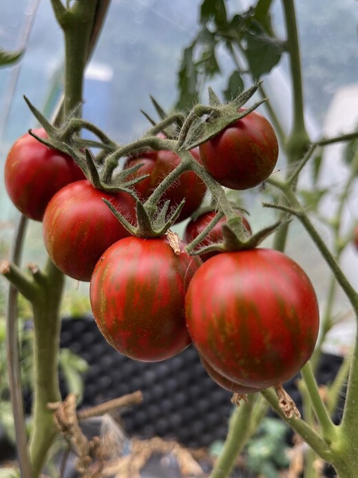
The range from the camera to the tomato cluster is 24.4 cm.
Taking depth into account, the tomato calyx at (x=233, y=236) and the tomato at (x=253, y=316) are 3.0 cm apart.
The estimated depth of the tomato at (x=253, y=316) from the camera is 22.2 cm.
The point at (x=223, y=280) is at a depth of 22.5 cm.
The tomato calyx at (x=233, y=236) sits 23.6 cm from the camera.
